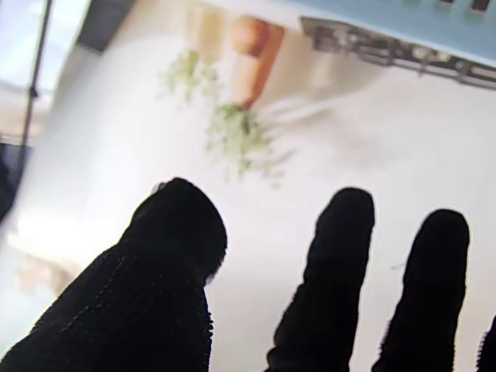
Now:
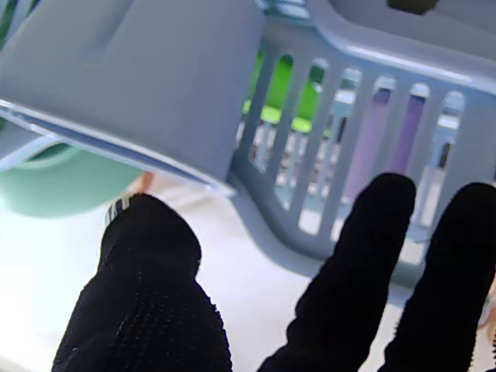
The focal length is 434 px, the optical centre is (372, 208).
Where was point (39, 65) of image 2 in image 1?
out of view
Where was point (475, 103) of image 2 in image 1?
out of view
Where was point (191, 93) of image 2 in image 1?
out of view
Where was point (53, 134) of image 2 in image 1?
out of view
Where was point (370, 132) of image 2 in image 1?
out of view
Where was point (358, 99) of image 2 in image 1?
out of view
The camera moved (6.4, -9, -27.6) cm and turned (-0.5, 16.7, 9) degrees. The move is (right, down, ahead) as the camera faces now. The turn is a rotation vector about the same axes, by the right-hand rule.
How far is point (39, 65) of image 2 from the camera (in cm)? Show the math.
Match in image 1: out of view, so can't triangulate
Depth ≈ 20.1 cm
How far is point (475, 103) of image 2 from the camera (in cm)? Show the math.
Match in image 1: out of view, so can't triangulate
Depth ≈ 24.2 cm
